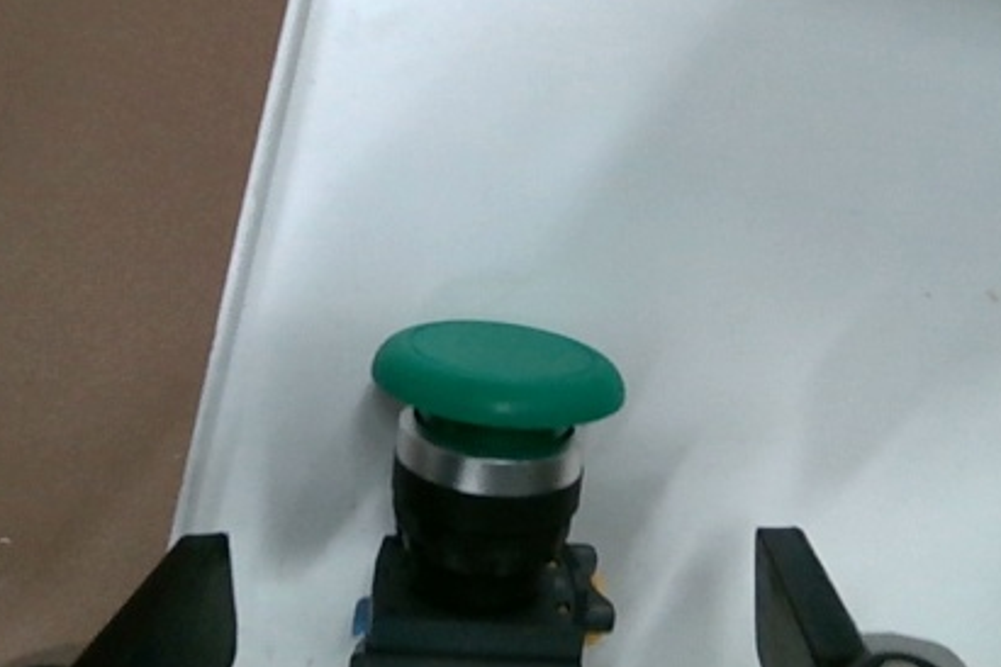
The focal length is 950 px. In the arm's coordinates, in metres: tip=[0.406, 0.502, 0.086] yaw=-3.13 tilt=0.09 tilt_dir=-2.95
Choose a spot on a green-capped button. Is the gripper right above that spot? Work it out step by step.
Green-capped button: pixel (495, 466)
Spot straight below the gripper: (490, 492)
Offset right in the image ≈ 0.001 m
Offset up in the image ≈ 0.005 m
Image right, in the arm's axes = (cos(yaw), sin(yaw)) = (cos(-3.13), sin(-3.13)) = (-1.000, -0.012)
Image up, in the arm's axes = (-sin(yaw), cos(yaw)) = (0.012, -1.000)
Move = offset right × image right + offset up × image up = 0.001 × (-1.000, -0.012) + 0.005 × (0.012, -1.000) = (-0.001, -0.005) m
Target = tip + move = (0.406, 0.502) + (-0.001, -0.005) = (0.405, 0.497) m
Length of the move = √((-0.001)² + (-0.005)²) = 0.005 m
Lined up (within 0.02 m)? 0.005 < 0.02, so yes
